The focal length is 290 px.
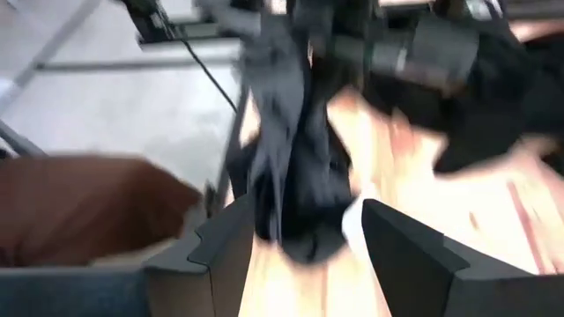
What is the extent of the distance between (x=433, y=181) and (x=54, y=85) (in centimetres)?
241.1

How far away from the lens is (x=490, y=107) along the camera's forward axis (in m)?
0.367

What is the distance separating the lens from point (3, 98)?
1948 mm

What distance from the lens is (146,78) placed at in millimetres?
1800

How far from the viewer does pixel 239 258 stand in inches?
3.19

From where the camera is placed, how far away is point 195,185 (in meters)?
1.304

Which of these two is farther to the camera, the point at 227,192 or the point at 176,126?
the point at 176,126

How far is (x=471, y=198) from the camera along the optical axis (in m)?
0.357

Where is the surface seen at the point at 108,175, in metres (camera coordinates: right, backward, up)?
(-0.390, -0.637, -0.032)

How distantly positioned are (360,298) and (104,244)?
0.606 meters

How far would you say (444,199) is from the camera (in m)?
0.362

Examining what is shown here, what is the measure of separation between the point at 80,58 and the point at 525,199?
2.594 metres

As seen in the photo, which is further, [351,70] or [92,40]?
[92,40]

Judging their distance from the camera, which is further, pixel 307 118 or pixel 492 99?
pixel 492 99

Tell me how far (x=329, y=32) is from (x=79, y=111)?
6.633ft

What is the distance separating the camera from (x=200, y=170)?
4.417 ft

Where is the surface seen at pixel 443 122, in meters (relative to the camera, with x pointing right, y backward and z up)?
(0.228, -0.402, 0.055)

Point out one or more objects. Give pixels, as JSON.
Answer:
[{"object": "hanging cloth", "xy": [295, 177]}]
